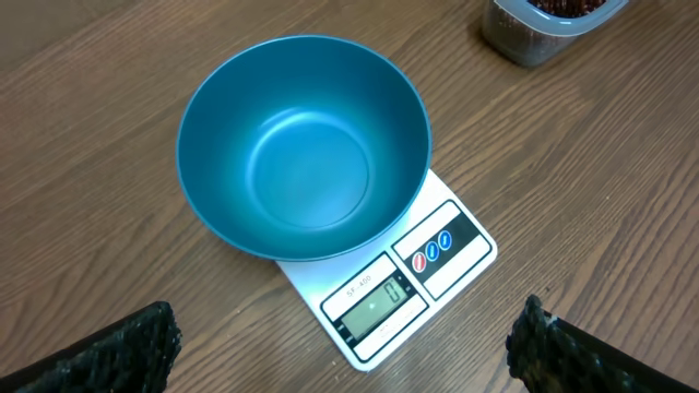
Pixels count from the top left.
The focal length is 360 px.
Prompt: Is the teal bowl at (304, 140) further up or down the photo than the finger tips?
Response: Up.

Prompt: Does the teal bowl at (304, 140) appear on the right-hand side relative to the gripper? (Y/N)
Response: N.

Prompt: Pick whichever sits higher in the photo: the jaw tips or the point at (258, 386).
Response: The jaw tips.

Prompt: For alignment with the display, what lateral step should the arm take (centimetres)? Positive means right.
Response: 2.7

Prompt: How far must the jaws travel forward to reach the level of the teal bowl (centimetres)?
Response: 22.3

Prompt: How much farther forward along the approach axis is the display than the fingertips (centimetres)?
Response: 14.2

